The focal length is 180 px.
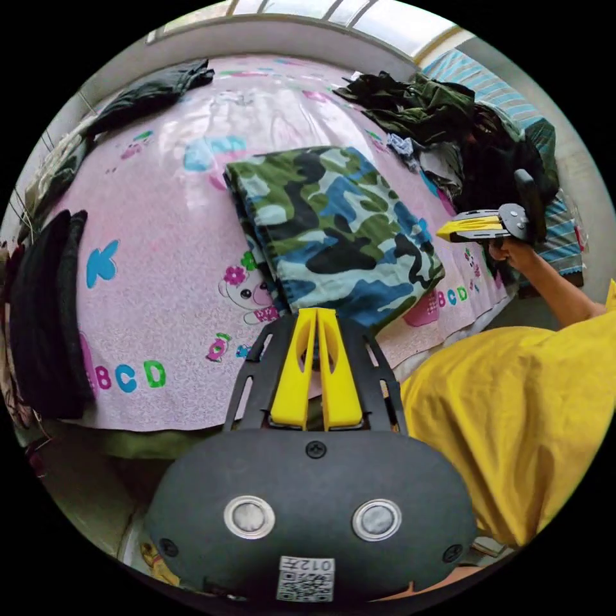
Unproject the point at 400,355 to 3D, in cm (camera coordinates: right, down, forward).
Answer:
(20.1, 9.4, 36.5)

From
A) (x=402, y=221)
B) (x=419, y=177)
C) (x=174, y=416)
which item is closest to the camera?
(x=174, y=416)

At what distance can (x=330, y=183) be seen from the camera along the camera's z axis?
286 millimetres

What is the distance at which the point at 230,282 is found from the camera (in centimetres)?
28.1

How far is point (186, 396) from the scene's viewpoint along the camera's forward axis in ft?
0.74

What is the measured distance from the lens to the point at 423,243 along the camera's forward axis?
1.132 ft

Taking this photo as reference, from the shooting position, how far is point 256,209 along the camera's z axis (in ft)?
0.78

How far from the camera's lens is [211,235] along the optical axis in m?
0.28

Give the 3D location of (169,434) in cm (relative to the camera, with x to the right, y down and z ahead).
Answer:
(-24.5, 20.9, 21.0)

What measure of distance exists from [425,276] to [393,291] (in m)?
0.10

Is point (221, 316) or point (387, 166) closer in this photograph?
point (221, 316)

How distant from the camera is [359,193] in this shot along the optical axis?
1.002ft

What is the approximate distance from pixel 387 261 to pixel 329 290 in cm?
13.1

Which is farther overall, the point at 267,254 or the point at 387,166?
the point at 387,166

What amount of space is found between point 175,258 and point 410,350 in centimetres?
51.9

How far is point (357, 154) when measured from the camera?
13.11 inches

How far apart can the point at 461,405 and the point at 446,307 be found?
323 millimetres

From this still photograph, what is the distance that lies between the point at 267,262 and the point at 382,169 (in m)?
0.51

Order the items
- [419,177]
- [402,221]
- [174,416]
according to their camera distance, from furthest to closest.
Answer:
1. [419,177]
2. [402,221]
3. [174,416]

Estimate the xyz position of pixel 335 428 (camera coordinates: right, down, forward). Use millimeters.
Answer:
(10, 45, 62)

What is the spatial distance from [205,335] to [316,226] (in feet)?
0.80

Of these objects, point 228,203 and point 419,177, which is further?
point 419,177

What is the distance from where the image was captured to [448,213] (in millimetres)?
548
